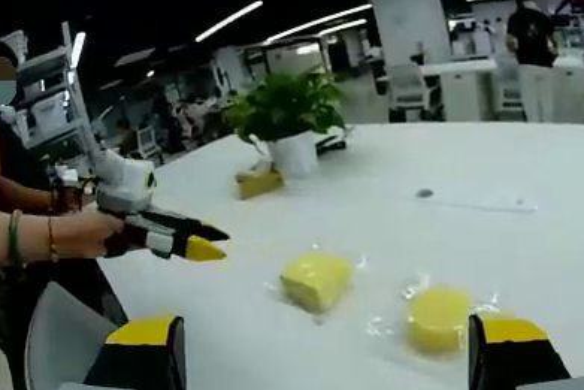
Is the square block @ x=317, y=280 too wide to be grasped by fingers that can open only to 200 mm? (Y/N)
N
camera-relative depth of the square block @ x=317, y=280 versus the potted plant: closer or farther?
closer
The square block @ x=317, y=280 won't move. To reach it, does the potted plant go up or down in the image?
down
